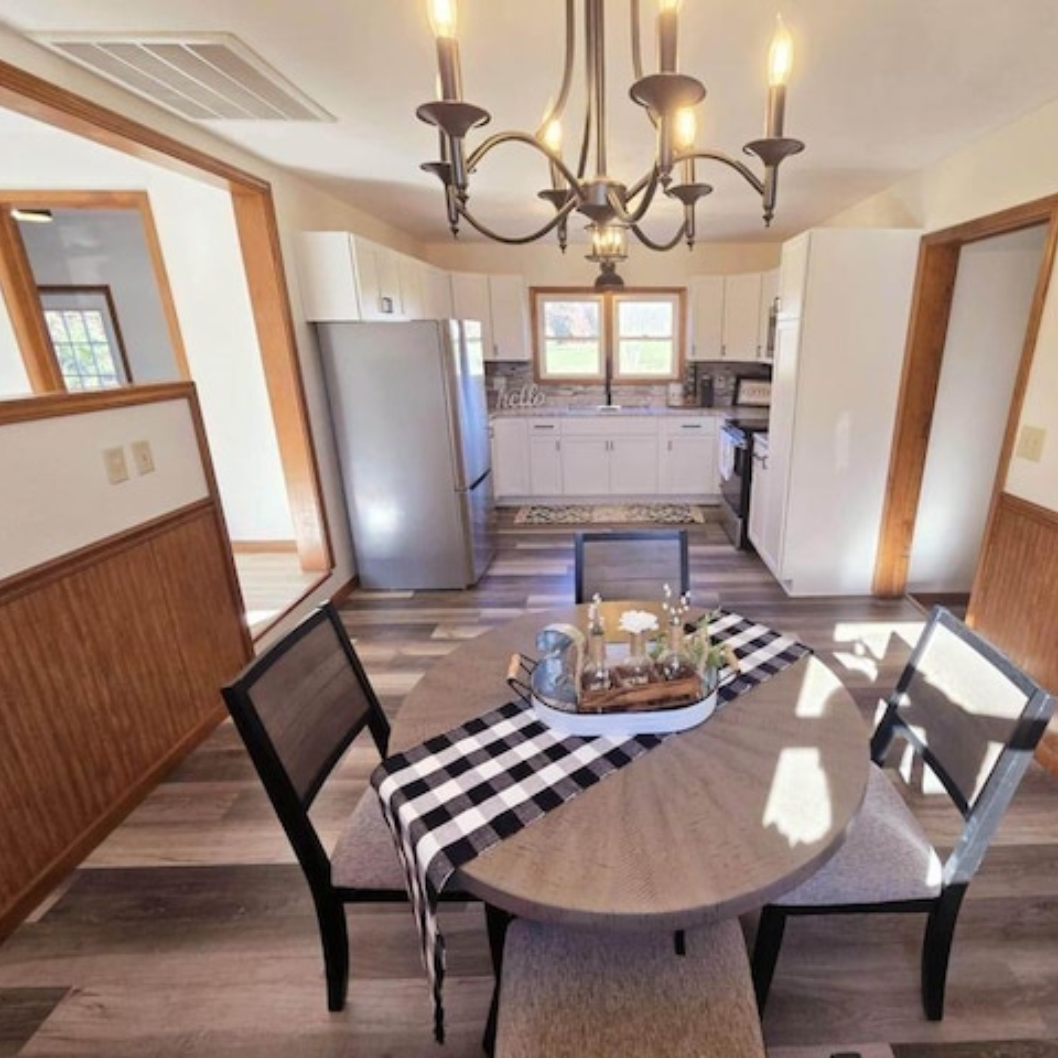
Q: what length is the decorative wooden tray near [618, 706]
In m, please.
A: 0.4
